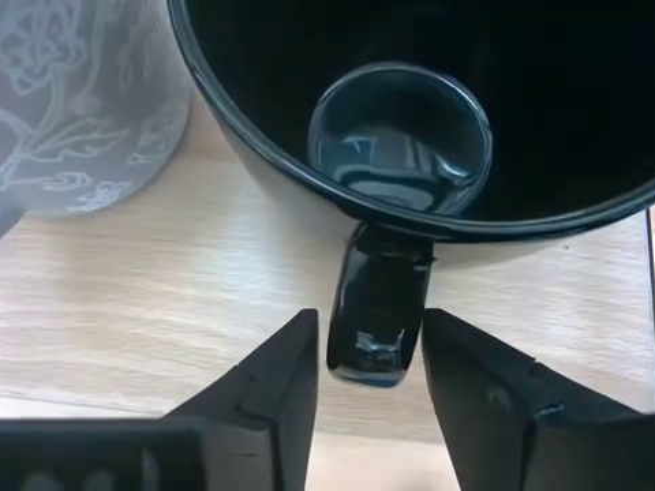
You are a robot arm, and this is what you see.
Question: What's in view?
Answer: A large dark cup with a glossy handle, part of a grey floral-patterned cup, and two black gripper fingers are in view.

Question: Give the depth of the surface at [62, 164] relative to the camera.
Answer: 11.3 cm

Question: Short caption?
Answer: Gripper at a dark cup's handle

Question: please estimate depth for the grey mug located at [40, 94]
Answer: 8.9 cm

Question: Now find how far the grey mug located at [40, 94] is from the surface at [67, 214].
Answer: 6.5 cm

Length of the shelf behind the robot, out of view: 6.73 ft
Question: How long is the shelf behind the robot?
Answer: The shelf behind the robot is 6.73 ft long.

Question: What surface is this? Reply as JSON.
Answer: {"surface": "light wood-grain"}

